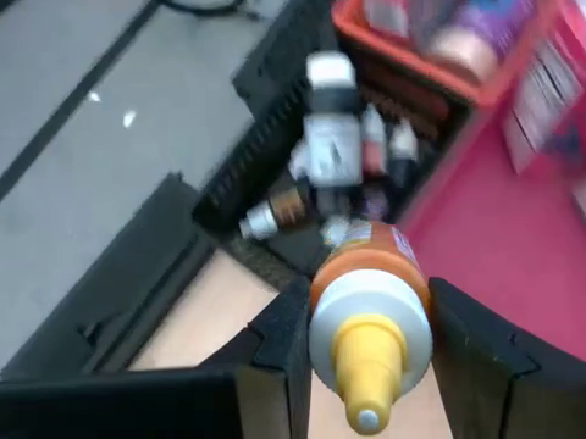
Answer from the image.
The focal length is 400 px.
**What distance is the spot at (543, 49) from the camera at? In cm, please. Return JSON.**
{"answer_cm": 18}

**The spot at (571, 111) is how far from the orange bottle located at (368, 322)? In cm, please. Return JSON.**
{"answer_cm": 17}

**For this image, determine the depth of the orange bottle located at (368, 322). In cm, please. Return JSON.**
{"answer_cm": 8}

